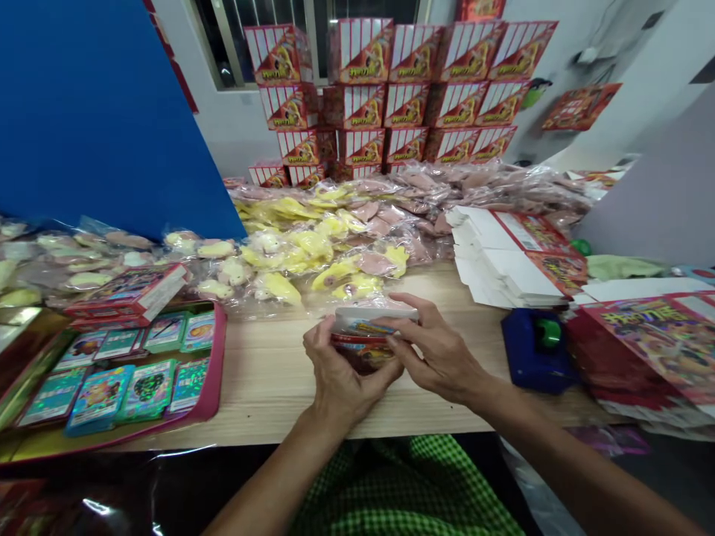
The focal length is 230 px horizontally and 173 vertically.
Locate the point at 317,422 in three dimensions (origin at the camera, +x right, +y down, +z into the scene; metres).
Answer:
(-0.043, 0.219, 0.245)

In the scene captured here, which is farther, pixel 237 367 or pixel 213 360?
pixel 237 367

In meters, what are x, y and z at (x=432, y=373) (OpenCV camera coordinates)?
(0.072, 0.136, 0.232)

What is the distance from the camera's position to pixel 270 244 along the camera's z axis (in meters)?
0.506

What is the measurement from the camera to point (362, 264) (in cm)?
54.9

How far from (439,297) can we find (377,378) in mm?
340

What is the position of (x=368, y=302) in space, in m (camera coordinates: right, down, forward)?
(0.022, 0.095, 0.485)

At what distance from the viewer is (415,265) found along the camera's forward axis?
2.035 feet

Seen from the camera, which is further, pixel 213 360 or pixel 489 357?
pixel 489 357

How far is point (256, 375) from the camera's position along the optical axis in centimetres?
37.7

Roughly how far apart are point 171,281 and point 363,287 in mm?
380

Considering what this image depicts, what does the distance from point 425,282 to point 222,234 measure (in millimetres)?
542

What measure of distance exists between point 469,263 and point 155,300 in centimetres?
61.2

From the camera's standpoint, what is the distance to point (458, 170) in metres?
0.781

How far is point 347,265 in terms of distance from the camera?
0.544m

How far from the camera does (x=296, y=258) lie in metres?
0.516

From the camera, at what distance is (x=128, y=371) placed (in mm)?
347

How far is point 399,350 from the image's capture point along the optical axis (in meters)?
0.260

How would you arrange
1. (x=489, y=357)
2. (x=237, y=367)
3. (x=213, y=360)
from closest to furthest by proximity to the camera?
(x=213, y=360) < (x=237, y=367) < (x=489, y=357)

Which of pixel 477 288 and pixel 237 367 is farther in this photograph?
pixel 477 288

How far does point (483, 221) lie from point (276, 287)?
53.8cm

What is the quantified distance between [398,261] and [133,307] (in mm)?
526

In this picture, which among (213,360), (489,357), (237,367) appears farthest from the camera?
(489,357)
